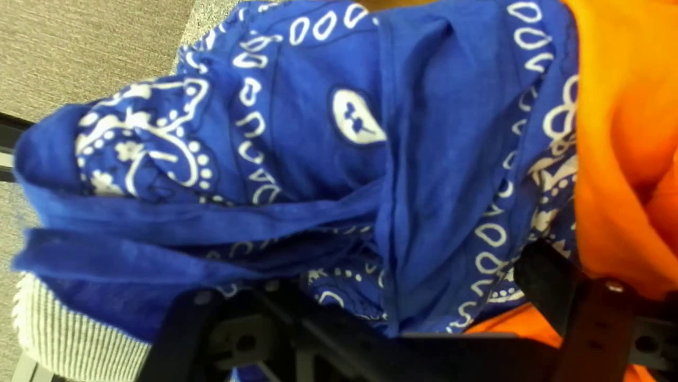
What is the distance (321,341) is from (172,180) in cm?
6.0

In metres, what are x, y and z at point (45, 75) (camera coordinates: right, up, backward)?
(-0.800, 0.319, -1.054)

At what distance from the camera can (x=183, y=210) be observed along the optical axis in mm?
106

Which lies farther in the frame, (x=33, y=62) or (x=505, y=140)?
(x=33, y=62)

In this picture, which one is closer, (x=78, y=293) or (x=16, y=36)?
(x=78, y=293)

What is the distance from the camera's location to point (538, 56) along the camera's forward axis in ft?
0.343

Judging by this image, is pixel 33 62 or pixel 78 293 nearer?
pixel 78 293

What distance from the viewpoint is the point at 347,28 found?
107mm

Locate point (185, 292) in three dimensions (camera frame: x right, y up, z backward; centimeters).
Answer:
(-4.3, -2.8, -10.9)

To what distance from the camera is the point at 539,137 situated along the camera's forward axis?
107 millimetres

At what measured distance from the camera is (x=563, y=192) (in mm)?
119

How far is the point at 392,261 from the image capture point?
0.109 meters

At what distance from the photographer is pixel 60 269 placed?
0.328ft

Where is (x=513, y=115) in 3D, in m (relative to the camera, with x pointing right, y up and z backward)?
(0.047, 0.021, -0.105)

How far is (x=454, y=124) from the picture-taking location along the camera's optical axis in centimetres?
10.2

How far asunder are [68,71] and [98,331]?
115.8 cm

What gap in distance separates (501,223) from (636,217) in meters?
0.035

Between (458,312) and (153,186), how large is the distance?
10.1 cm

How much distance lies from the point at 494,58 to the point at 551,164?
36 millimetres

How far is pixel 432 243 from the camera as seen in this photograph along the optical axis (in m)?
0.107
